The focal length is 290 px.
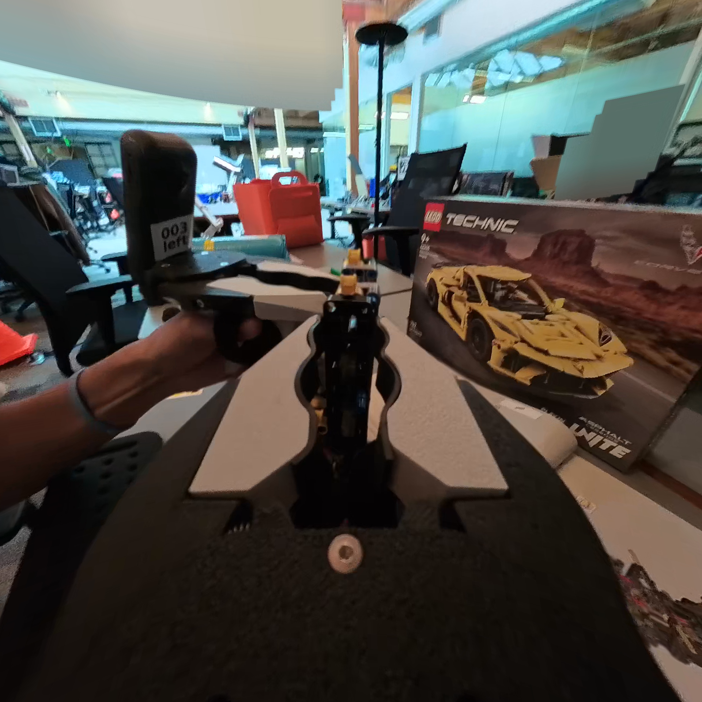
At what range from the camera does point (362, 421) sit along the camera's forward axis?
0.163 metres

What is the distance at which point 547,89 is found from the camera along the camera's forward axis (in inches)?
136.48

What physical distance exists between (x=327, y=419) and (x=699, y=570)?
1.137ft

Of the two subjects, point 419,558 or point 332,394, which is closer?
point 419,558

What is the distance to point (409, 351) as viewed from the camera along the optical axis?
108 mm

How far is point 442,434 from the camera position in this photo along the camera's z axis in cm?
7.6

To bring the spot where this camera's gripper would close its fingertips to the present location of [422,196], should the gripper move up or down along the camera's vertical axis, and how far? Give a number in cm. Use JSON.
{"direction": "up", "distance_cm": 71.4}

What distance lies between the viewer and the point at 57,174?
4.460 m

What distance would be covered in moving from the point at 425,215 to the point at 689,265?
33.0 cm

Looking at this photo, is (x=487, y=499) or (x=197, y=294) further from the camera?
(x=197, y=294)

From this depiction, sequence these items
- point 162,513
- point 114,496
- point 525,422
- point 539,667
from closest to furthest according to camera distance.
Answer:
point 539,667
point 162,513
point 114,496
point 525,422

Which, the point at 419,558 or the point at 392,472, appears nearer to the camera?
the point at 419,558

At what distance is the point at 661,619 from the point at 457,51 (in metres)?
6.121

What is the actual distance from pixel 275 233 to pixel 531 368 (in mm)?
1202

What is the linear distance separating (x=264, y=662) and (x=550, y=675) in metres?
0.037

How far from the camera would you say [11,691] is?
0.179 metres

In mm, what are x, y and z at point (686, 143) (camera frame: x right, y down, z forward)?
(3245, -2013, 2852)

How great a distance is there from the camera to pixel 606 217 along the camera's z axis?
0.291 m

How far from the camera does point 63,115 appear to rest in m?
4.683

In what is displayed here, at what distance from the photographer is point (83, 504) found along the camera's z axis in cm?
28.4

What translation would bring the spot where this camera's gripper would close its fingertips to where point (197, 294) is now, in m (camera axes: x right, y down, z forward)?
(-0.096, -0.020, 0.034)

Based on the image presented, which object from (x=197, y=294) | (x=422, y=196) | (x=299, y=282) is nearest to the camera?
(x=197, y=294)

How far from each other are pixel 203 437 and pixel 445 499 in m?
0.060

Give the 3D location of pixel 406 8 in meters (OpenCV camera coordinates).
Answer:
(0.707, -4.368, 3.761)

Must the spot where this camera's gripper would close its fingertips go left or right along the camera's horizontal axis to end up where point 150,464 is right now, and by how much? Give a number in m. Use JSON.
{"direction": "left", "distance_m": 0.046}

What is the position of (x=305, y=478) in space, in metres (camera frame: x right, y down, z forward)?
(-0.011, 0.032, 0.073)

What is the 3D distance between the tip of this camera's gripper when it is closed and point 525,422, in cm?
32.1
